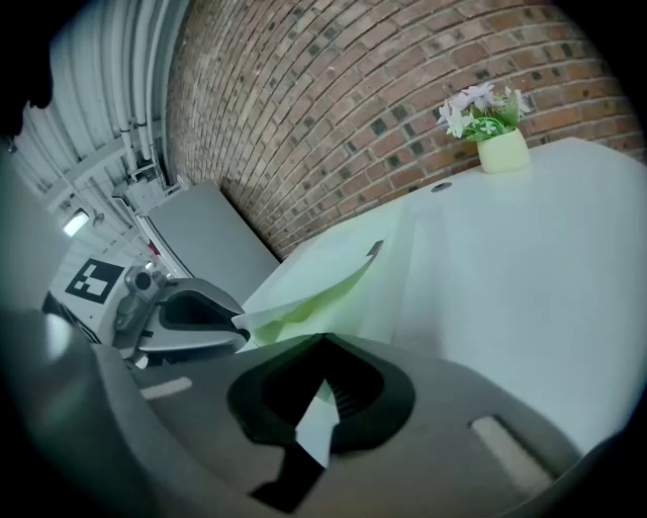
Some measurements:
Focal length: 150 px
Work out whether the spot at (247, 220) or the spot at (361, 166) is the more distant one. The spot at (247, 220)
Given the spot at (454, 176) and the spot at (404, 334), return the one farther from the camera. The spot at (454, 176)
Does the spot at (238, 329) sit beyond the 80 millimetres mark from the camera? Yes
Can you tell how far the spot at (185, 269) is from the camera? 693 millimetres
